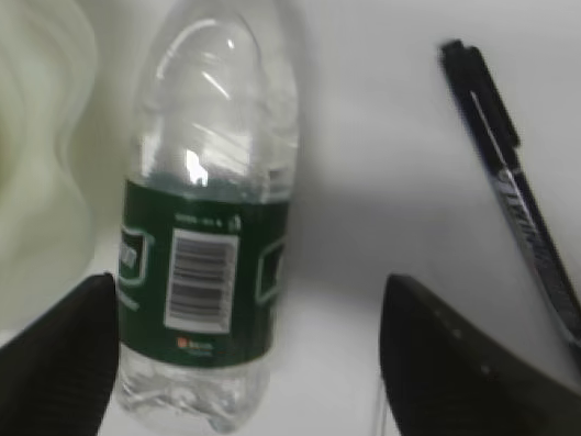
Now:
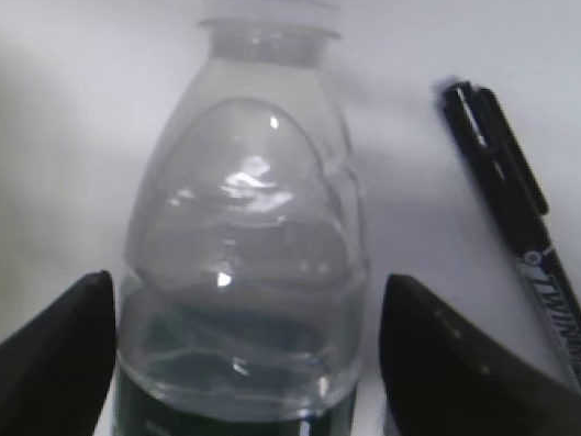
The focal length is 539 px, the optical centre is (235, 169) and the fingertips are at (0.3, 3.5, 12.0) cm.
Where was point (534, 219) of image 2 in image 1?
[508, 148]
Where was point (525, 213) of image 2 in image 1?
[501, 144]
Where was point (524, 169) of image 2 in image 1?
[501, 110]
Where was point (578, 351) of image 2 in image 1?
[540, 255]
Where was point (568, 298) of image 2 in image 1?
[531, 209]
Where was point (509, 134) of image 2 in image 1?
[492, 85]
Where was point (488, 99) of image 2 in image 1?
[475, 55]
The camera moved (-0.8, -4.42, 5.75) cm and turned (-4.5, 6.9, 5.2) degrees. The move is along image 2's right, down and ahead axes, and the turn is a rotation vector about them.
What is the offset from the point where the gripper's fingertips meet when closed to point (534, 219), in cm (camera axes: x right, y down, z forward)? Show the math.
In image 1: (508, 148)
Lens distortion: small
Corrected for the turn = (508, 148) rotated by (4.5, -6.9, -5.2) degrees = (428, 87)
Shift in y = 87 − 219 = -132 px
Pixels from centre = 87 − 169 = -82 px
Depth = (focal length × move down − pixels from centre × move ahead) / shift = (539 × (-4.42) − (-82) × 5.75) / (-132) = (-2382.38 − (-471.5)) / (-132) = -1910.88 / (-132) = 14.5 cm
Right of the camera ≈ 7.9 cm
Down from the camera ≈ 1.3 cm
Offset = (right, down, depth) − fingertips = (7.9, 1.3, 14.5) − (0.3, 3.5, 12.0) = (7.6, -2.2, 2.5) cm
Between the fingers? no
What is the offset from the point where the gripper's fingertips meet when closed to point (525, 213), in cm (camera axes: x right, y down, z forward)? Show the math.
In image 1: (501, 144)
Lens distortion: small
Corrected for the turn = (501, 144) rotated by (4.5, -6.9, -5.2) degrees = (421, 83)
Shift in y = 83 − 213 = -130 px
Pixels from centre = 83 − 169 = -86 px
Depth = (focal length × move down − pixels from centre × move ahead) / shift = (539 × (-4.42) − (-86) × 5.75) / (-130) = (-2382.38 − (-494.5)) / (-130) = -1887.88 / (-130) = 14.5 cm
Right of the camera = (x − centre x) × depth / focal length = (525 − 235) × 14.5 / 539 = 7.8 cm
Down from the camera = (y − centre y) × depth / focal length = (213 − 169) × 14.5 / 539 = 1.2 cm
Offset = (right, down, depth) − fingertips = (7.8, 1.2, 14.5) − (0.3, 3.5, 12.0) = (7.5, -2.3, 2.5) cm
Between the fingers? no
